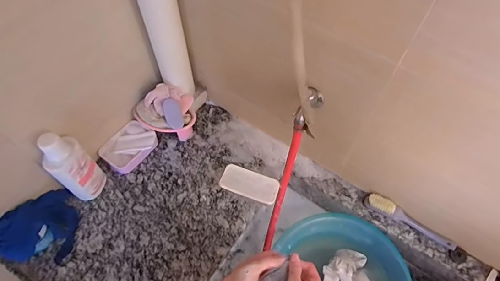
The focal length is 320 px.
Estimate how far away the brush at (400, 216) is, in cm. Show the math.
Opposite edges: (365, 197), (456, 244)
Physical size across the line of sight ≈ 24.9 cm
Size in the image = √((456 - 365)² + (244 - 197)²) = 102 px
Depth = focal length · physical size / size in the image = 320 · 24.9 / 102 = 78.1 cm
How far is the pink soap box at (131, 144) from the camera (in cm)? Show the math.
Opposite edges: (112, 169), (154, 130)
Physical size across the line of sight ≈ 14.5 cm
Size in the image = √((154 - 112)² + (169 - 130)²) = 57 px
Depth = focal length · physical size / size in the image = 320 · 14.5 / 57 = 81.4 cm
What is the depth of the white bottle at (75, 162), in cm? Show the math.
Opposite edges: (40, 134), (100, 194)
Physical size across the line of sight ≈ 17.9 cm
Size in the image = √((100 - 40)² + (194 - 134)²) = 85 px
Depth = focal length · physical size / size in the image = 320 · 17.9 / 85 = 67.4 cm
